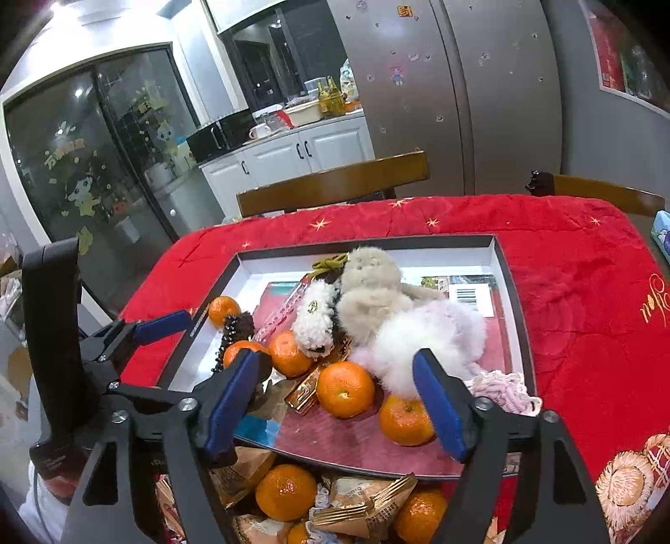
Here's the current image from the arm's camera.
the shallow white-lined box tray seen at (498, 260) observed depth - 20.6 centimeters
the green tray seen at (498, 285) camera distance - No green tray visible
